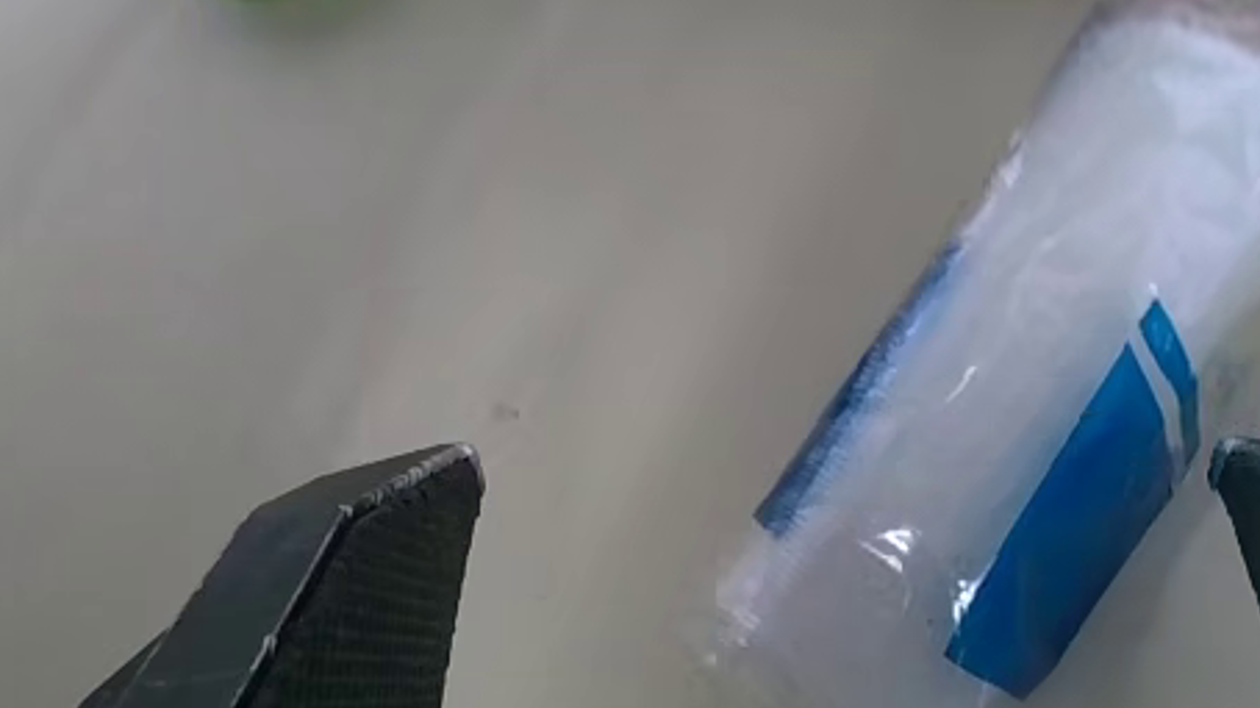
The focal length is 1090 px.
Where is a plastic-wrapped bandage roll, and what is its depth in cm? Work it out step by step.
Position in the image: (1058, 506)
Edge pixels: (902, 306), (1180, 480)
Size in the image = sqrt((1180 - 902)^2 + (480 - 306)^2) = 328 px
Actual size ≈ 3.8 cm
Distance from the camera = focal length * actual size / size in the image = 1090 * 3.8 / 328 = 12.6 cm
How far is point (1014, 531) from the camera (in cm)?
11.9
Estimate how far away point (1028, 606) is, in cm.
12.0
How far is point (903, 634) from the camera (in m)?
0.122
